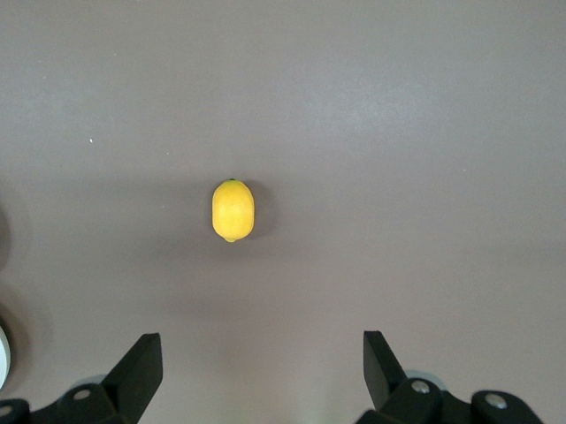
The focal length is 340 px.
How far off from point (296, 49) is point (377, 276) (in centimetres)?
36.0

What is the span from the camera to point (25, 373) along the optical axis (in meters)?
0.605

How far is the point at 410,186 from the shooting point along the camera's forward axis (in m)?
0.510

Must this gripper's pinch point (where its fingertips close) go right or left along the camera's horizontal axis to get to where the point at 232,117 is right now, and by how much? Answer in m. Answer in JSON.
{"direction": "left", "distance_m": 0.067}

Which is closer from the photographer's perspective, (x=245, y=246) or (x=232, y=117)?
(x=232, y=117)

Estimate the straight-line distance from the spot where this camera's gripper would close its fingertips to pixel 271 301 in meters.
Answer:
0.402

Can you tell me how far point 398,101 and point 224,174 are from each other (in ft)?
0.901

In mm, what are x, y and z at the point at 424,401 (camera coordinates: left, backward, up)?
(-40, -97, -54)

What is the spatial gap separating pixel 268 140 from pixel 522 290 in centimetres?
46.2

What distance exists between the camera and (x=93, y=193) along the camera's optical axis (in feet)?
1.746

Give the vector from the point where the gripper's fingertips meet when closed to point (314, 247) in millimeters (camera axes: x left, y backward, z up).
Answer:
(-56, -372, 6)

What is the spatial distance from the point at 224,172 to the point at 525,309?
1.719ft

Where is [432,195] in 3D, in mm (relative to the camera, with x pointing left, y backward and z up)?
(-220, -511, 27)

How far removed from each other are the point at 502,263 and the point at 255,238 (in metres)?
0.387

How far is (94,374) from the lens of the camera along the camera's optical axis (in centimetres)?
60.1

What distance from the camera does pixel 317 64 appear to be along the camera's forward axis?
1.571 ft

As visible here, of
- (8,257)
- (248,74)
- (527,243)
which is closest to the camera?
(248,74)

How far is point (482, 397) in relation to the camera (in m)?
0.097

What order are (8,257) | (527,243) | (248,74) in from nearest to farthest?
(248,74), (527,243), (8,257)

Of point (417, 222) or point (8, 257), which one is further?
point (8, 257)

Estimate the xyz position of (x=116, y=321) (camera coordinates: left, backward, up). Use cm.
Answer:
(28.6, -57.6, -18.3)

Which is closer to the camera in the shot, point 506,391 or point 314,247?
point 314,247

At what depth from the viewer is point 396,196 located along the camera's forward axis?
0.513m

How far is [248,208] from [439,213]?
0.947 feet

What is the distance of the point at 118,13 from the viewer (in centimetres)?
47.6

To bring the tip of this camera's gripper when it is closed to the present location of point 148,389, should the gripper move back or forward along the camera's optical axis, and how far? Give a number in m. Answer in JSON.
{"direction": "back", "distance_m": 0.029}

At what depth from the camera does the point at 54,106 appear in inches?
19.93
